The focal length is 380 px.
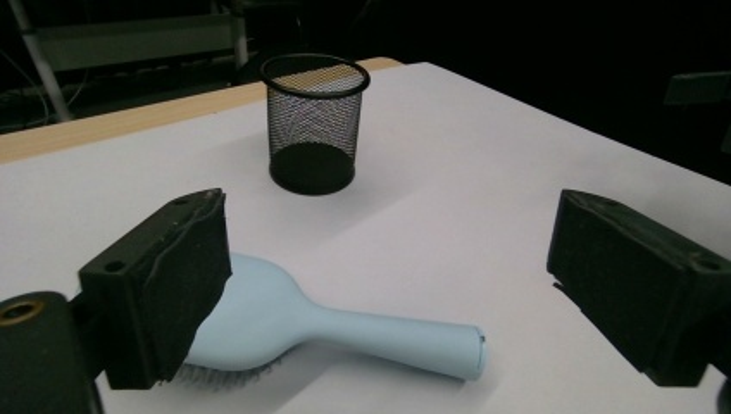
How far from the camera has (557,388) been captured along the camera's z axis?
0.227m

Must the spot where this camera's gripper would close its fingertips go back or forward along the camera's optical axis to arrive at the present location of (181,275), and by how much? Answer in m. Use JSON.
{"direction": "back", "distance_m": 0.035}

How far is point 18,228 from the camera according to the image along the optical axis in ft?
0.892

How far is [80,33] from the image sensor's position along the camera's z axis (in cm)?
134.8

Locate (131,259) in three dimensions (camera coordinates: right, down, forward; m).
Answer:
(-0.041, 0.009, 0.065)

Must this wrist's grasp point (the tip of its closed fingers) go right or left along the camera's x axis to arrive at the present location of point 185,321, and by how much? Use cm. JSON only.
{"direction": "left", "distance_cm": 4.8}

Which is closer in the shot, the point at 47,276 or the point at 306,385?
the point at 306,385

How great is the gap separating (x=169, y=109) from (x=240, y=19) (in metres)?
1.399

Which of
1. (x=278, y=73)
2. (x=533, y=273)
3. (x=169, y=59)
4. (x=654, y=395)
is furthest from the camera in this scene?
(x=169, y=59)

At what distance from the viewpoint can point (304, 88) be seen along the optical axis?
344 millimetres

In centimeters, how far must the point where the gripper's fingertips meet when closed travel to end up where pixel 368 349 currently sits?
12.5

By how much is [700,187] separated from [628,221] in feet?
1.614

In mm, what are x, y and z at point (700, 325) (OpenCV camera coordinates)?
(58, 20, 64)

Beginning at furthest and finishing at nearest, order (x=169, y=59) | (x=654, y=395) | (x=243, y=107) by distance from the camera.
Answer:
1. (x=169, y=59)
2. (x=243, y=107)
3. (x=654, y=395)

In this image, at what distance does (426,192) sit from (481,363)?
186 millimetres

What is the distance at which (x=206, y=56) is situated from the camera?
2152 mm

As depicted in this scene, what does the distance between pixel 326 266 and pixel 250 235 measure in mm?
67

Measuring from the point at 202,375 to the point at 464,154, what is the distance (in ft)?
1.112

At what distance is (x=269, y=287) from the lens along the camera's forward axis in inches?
8.34

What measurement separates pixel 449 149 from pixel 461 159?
0.023 meters

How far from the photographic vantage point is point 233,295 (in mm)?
204

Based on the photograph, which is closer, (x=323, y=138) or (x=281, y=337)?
(x=281, y=337)

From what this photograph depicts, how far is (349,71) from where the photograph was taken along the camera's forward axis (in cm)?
33.5

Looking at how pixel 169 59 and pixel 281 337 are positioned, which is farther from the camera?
pixel 169 59

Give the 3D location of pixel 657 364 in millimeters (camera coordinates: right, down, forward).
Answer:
(54, 29, 69)

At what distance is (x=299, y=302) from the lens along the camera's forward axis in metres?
0.211

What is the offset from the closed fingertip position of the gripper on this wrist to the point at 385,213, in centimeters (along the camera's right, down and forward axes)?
(0.8, 0.3, 22.3)
